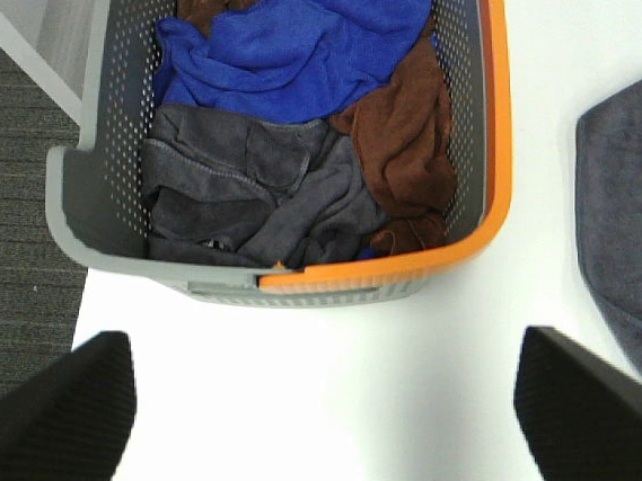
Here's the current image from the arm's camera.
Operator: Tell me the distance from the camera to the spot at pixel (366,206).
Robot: About 42.5 cm.
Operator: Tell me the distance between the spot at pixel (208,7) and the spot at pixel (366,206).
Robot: My estimate is 23.9 cm.
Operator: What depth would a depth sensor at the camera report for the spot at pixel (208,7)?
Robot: 49.6 cm or so.
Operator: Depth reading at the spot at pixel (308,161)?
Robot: The camera is 46.8 cm from the spot at pixel (308,161).
